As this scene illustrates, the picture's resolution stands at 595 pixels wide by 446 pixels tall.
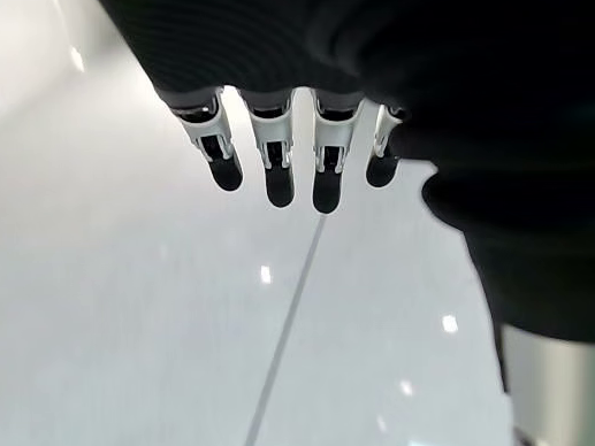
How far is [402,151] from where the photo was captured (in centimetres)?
7.4

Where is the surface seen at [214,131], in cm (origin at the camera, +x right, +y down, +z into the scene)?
(-3.3, -3.6, 14.5)

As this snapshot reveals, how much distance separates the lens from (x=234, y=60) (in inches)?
3.01

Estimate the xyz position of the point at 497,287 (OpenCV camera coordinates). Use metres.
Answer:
(0.046, 0.015, 0.080)

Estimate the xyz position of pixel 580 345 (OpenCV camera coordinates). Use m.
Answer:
(0.059, 0.026, 0.072)

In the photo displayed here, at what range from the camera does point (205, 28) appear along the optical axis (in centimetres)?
6.8

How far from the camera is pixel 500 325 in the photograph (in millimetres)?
87

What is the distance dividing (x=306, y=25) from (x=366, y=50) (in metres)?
0.011

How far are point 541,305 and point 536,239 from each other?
0.72 inches

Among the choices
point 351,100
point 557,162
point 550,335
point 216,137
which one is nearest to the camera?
point 557,162

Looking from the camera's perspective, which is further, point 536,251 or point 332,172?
point 332,172

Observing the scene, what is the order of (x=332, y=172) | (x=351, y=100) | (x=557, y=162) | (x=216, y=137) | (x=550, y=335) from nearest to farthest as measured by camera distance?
(x=557, y=162), (x=550, y=335), (x=351, y=100), (x=216, y=137), (x=332, y=172)

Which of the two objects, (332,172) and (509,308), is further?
(332,172)

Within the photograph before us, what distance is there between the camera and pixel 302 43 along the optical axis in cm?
6.9

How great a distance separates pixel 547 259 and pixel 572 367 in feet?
0.099

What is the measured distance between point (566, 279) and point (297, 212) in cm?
55.9

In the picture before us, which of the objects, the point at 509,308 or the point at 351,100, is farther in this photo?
the point at 351,100

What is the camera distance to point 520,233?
67 millimetres

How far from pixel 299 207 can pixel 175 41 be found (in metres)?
0.558

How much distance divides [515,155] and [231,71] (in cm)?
5.8

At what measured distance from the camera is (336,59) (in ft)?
0.222

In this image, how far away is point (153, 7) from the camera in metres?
0.067

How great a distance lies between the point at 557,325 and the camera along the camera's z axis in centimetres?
7.4
